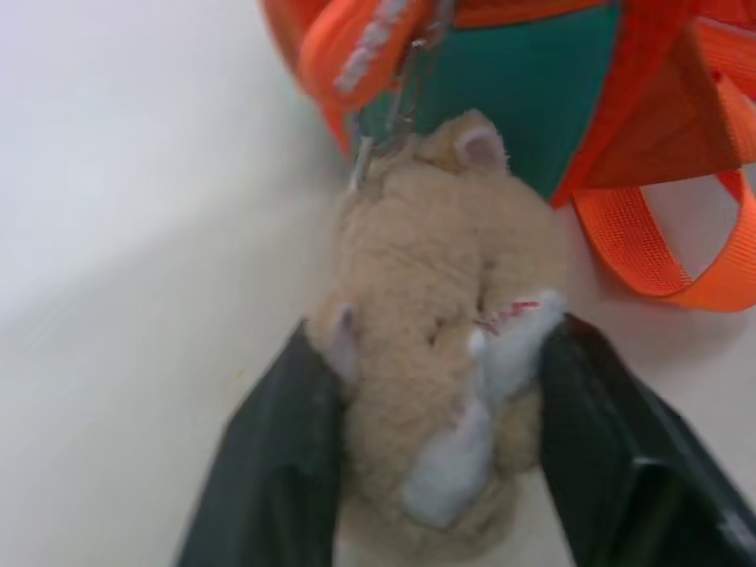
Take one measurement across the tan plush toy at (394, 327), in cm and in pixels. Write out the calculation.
True span ≈ 3.9 cm
Edge pixels: (310, 312), (540, 355)
Span in pixels = √((540 − 310)² + (355 − 312)²) = 234 px
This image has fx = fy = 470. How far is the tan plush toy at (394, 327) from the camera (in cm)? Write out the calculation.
Depth = focal length × true span ÷ span in pixels = 470 × 3.9 ÷ 234 = 7.8 cm
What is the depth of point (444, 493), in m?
0.07
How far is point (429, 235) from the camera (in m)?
0.08
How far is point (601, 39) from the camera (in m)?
0.09
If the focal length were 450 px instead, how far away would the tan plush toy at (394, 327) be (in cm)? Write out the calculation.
Depth = focal length × true span ÷ span in pixels = 450 × 3.9 ÷ 234 = 7.5 cm
